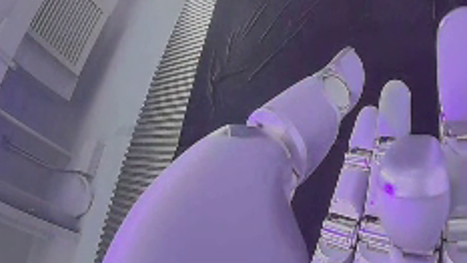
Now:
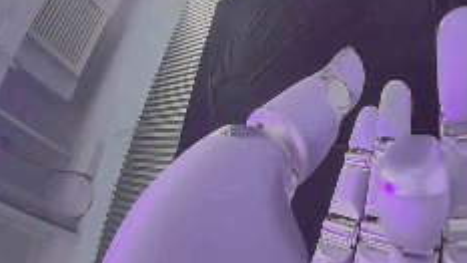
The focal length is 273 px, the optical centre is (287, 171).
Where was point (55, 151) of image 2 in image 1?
[55, 151]
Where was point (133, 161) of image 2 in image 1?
[133, 160]
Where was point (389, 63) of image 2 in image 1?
[388, 61]
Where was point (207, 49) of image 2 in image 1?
[206, 46]
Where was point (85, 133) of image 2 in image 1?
[85, 132]
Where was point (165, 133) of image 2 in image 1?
[165, 131]
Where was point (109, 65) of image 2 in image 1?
[108, 64]
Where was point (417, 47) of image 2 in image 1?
[417, 43]
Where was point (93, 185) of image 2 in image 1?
[93, 184]
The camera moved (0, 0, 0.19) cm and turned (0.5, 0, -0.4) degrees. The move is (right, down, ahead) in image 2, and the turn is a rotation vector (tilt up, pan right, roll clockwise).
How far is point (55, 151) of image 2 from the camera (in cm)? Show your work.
Same point in image 1: (55, 151)
Lens distortion: too large to triangulate
Depth ≈ 143.7 cm
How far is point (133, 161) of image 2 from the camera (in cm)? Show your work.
Same point in image 1: (133, 160)
Lens distortion: too large to triangulate
Depth ≈ 134.1 cm
